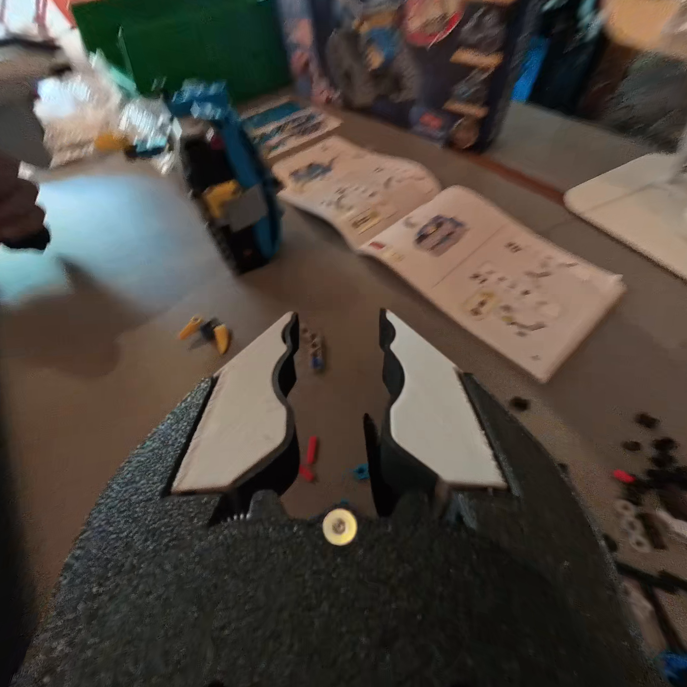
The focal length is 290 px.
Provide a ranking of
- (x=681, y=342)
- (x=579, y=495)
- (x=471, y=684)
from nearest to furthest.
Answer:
(x=471, y=684) < (x=579, y=495) < (x=681, y=342)

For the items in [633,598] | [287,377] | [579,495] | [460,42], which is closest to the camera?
[287,377]

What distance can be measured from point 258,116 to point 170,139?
0.313 m

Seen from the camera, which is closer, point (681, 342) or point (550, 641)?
point (550, 641)

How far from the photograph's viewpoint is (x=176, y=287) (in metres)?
0.258

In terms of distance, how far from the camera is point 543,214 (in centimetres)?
28.8

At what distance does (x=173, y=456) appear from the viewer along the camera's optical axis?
0.068 metres

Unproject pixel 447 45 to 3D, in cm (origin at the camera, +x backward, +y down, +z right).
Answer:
(-29.1, -30.1, 10.5)

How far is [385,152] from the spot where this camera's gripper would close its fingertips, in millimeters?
311

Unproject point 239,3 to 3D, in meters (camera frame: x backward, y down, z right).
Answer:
(-0.376, -0.443, -0.136)

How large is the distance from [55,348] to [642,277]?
1.583ft

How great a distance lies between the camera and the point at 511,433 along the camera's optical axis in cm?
7.3

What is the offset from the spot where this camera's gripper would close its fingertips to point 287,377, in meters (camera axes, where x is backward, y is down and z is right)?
(0.049, 0.027, -0.019)

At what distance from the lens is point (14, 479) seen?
18.0 centimetres

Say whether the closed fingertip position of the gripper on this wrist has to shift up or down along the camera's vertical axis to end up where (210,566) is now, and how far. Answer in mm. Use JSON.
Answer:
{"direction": "down", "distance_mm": 51}

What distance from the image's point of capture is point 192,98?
0.575 feet

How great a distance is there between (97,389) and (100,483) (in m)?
0.068

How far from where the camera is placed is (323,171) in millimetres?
338

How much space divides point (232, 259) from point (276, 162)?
0.627 ft

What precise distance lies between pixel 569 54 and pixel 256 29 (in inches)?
69.20

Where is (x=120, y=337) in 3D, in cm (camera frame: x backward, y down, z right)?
(-23.2, -0.4, -18.0)

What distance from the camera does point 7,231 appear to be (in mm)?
241

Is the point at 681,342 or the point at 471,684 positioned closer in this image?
the point at 471,684

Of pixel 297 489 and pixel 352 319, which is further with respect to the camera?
pixel 352 319

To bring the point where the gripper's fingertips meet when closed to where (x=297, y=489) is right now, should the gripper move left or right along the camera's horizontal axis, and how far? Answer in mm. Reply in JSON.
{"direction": "left", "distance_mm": 26}

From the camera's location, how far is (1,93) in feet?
0.597

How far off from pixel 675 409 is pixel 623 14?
0.909 feet
